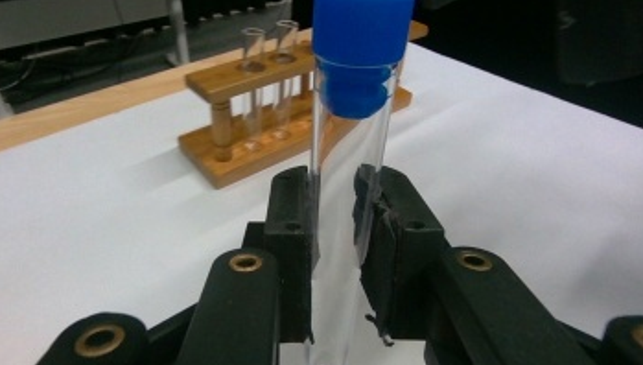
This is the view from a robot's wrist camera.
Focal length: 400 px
### Depth to the wooden rack near (277, 118), please.
About 35.3cm.

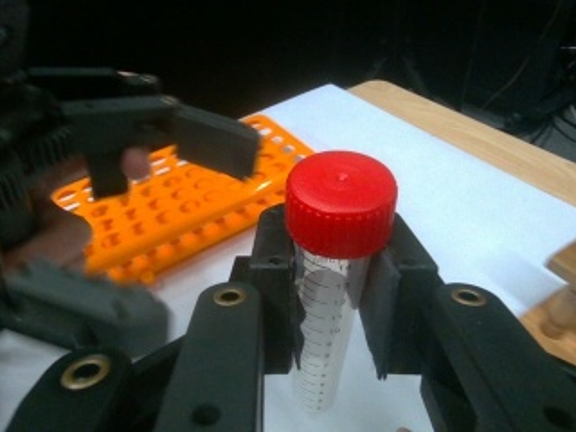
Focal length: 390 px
### Depth to the red screw cap near (342, 206), please.
About 6.0cm.

